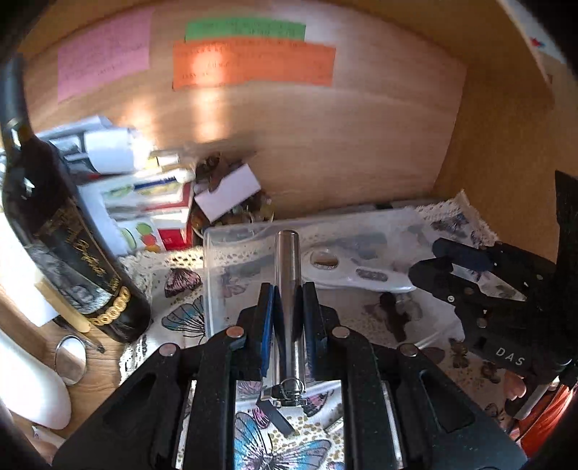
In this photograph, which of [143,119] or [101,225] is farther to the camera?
[143,119]

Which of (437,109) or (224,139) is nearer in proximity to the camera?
(224,139)

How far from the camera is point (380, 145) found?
1.109 feet

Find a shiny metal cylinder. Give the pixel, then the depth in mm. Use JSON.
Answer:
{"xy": [287, 282], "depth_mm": 122}

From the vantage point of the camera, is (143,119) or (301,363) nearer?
(301,363)

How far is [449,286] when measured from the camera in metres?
0.111

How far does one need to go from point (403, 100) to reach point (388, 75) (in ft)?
0.187

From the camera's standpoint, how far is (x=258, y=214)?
0.276 m

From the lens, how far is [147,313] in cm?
19.8

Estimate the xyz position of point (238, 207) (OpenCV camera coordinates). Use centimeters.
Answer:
(-6.3, -3.3, 26.7)

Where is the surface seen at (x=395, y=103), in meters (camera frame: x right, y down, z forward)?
(0.175, -0.214, 0.289)

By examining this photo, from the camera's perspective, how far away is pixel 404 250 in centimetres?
30.4

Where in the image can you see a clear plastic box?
(217, 253)

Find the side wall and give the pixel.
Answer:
(506, 163)

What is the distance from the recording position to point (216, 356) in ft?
0.212

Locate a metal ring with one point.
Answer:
(70, 360)

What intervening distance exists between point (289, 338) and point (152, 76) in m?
0.297

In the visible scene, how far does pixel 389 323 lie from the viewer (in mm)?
214

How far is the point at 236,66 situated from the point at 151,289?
282mm

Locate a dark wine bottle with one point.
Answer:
(61, 246)

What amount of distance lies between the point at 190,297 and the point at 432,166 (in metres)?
0.508

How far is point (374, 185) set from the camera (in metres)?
0.392

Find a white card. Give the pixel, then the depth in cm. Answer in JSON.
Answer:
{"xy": [228, 192], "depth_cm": 23.8}
